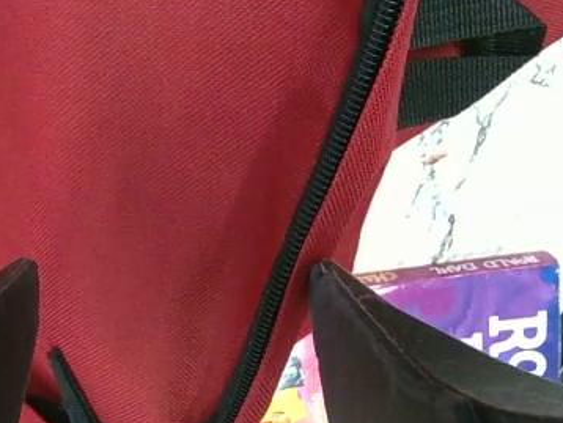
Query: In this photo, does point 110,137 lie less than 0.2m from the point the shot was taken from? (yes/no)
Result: Yes.
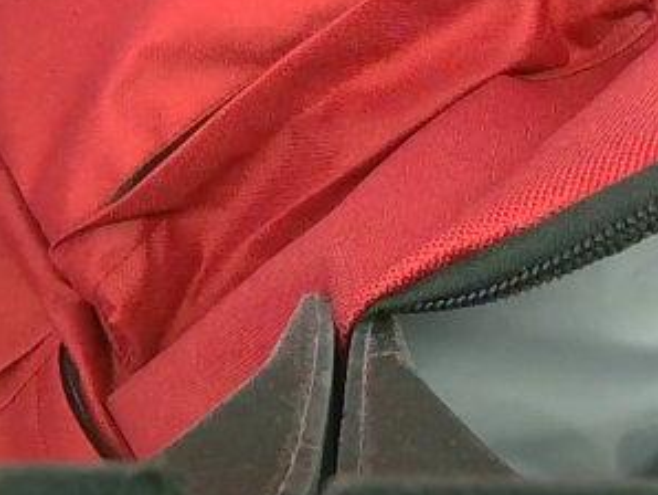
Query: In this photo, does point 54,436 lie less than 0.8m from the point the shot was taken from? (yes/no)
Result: Yes.
